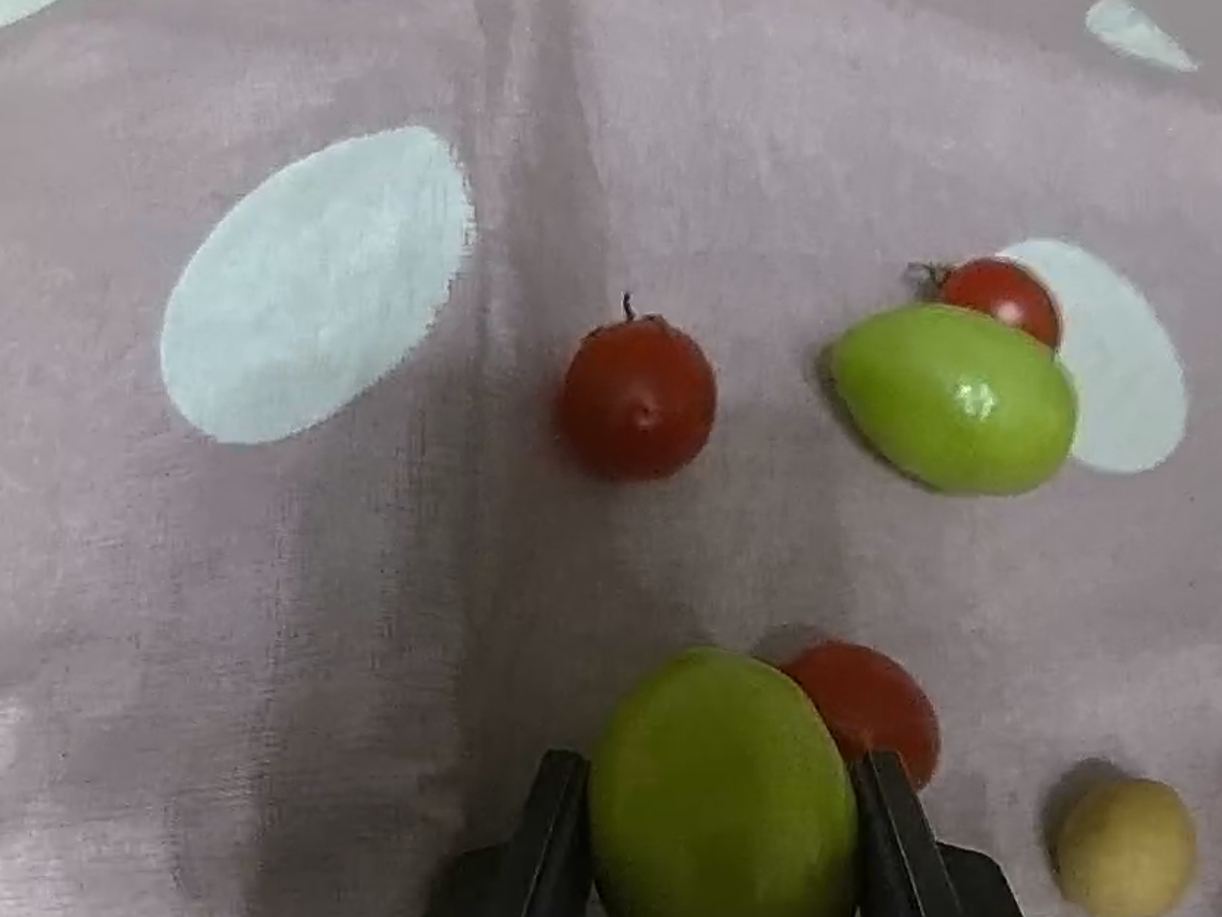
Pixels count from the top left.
If the image were mirrored left-to-right, which side would the dull yellowish round fruit at [1127, 840] be on relative to the shiny red cherry tomato at [639, 391], left or right? Format: JSON -> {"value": "left"}
Consider two statements: the shiny red cherry tomato at [639, 391] is to the right of the dull yellowish round fruit at [1127, 840], and the shiny red cherry tomato at [639, 391] is to the left of the dull yellowish round fruit at [1127, 840]. Which statement holds, the second claim or the first claim? Format: JSON -> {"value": "the second claim"}
